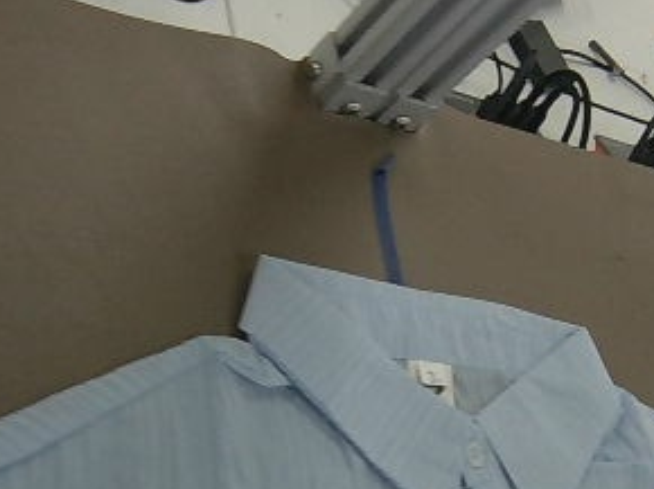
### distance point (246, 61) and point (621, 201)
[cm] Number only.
27.2

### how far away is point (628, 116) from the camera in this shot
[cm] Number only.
94.1

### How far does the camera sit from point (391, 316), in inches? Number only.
18.9

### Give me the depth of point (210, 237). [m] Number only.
0.445

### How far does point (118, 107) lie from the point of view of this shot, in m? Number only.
0.454

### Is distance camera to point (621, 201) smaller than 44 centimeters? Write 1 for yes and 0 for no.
0

